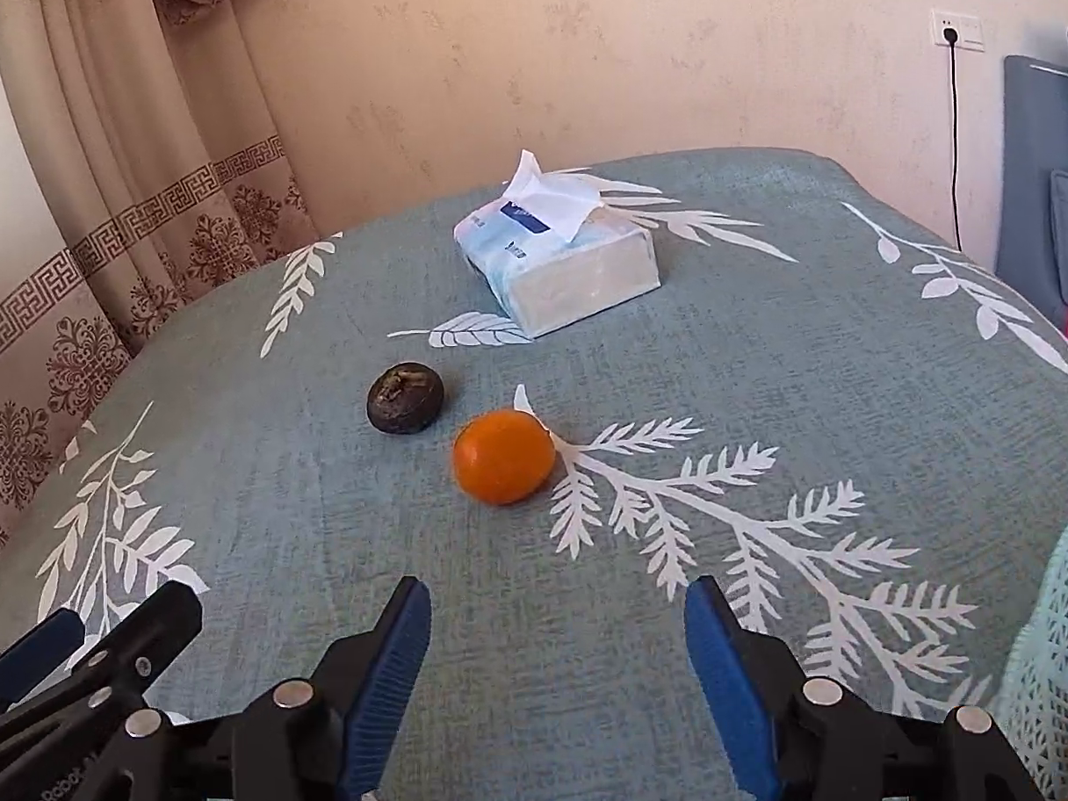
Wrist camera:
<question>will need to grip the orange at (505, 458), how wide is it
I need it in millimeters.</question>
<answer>Somewhere near 44mm.</answer>
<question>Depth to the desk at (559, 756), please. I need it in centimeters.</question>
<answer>Close to 14.7cm.</answer>
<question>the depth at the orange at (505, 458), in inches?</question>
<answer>It's about 8.5in away.</answer>
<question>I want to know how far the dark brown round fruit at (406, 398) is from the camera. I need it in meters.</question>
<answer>Approximately 0.264m.</answer>
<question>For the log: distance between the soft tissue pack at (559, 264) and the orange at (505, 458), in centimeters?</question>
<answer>Around 13.0cm.</answer>
